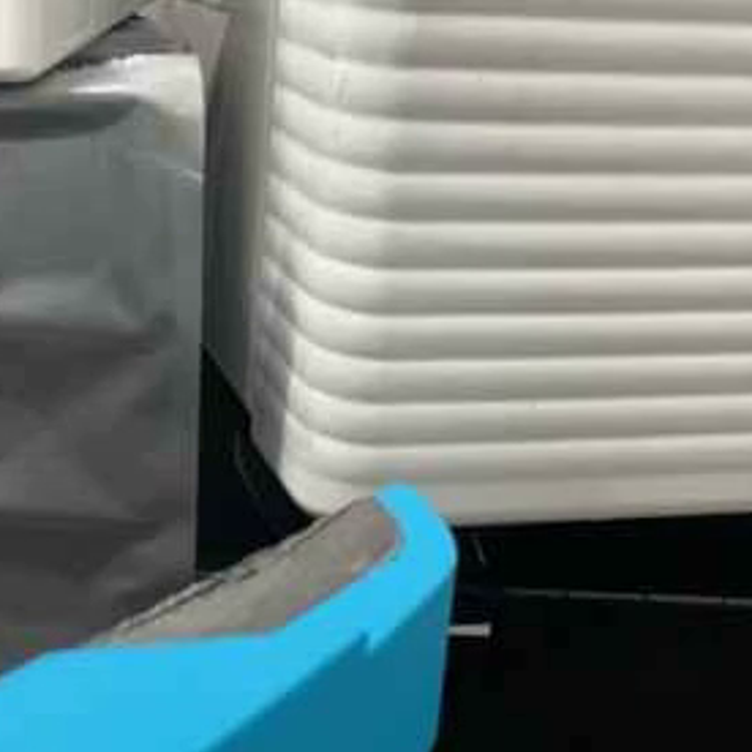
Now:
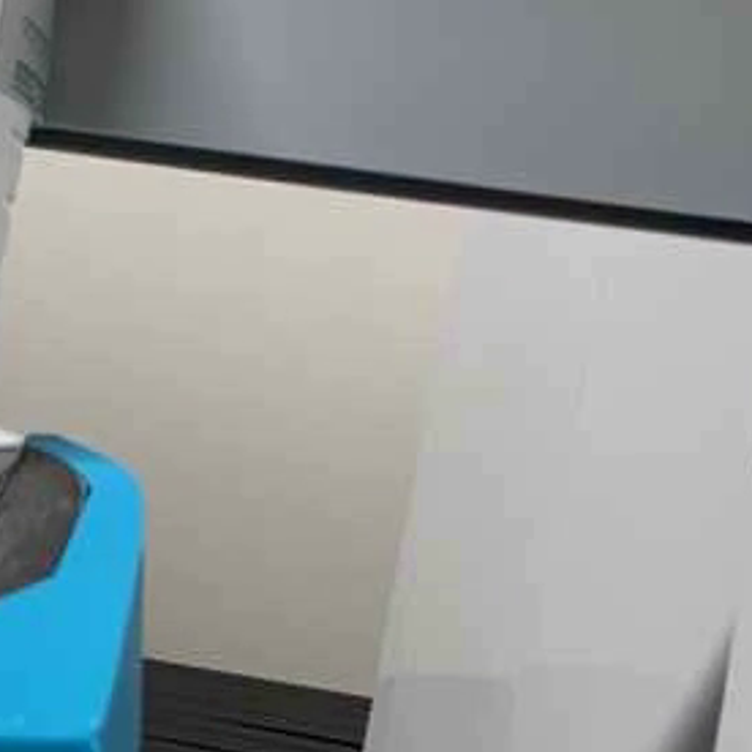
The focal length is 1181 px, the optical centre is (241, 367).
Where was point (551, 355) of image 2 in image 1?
out of view
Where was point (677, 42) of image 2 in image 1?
out of view
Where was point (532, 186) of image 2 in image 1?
out of view
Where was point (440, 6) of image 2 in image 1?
out of view
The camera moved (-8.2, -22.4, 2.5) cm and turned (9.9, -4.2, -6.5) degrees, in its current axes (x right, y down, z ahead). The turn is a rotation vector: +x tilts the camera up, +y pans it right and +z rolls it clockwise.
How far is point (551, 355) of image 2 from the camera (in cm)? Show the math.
In image 1: out of view, so can't triangulate
Estimated depth ~ 37.1 cm
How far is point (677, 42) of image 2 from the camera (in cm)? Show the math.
In image 1: out of view, so can't triangulate
Estimated depth ~ 17.8 cm
